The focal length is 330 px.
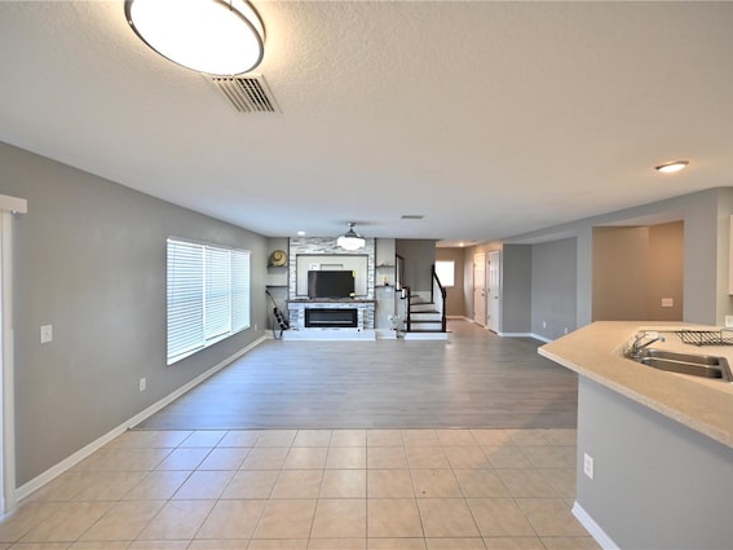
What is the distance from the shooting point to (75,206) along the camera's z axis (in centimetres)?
271

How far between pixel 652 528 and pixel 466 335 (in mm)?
6716

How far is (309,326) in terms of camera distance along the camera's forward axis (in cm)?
782

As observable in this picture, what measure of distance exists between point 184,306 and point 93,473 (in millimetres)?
2143

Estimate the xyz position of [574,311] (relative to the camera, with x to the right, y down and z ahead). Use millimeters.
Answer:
(4065, 704, 6441)

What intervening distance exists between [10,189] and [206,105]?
1671 millimetres

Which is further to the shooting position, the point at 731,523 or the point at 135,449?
the point at 135,449

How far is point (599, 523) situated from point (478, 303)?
324 inches

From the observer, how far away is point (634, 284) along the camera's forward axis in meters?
5.07

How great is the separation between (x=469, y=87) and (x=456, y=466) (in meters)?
2.65

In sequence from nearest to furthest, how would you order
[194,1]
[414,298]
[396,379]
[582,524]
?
[194,1] → [582,524] → [396,379] → [414,298]

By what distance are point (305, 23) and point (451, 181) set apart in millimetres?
2127

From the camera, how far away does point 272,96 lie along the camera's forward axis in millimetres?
1549

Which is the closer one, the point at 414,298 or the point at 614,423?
the point at 614,423

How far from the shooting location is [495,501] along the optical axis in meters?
2.25

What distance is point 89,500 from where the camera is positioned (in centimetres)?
228

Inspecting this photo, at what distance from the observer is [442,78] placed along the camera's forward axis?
138 centimetres

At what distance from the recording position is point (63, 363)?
2.60m

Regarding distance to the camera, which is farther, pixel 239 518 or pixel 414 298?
pixel 414 298

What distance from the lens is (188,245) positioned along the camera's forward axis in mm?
4438

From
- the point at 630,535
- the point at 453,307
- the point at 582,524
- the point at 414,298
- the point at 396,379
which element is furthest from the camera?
the point at 453,307

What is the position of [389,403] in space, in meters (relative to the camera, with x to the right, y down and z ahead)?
(0.28, 1.52, 3.94)

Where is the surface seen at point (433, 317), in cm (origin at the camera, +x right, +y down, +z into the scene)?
(171, 108, 836)
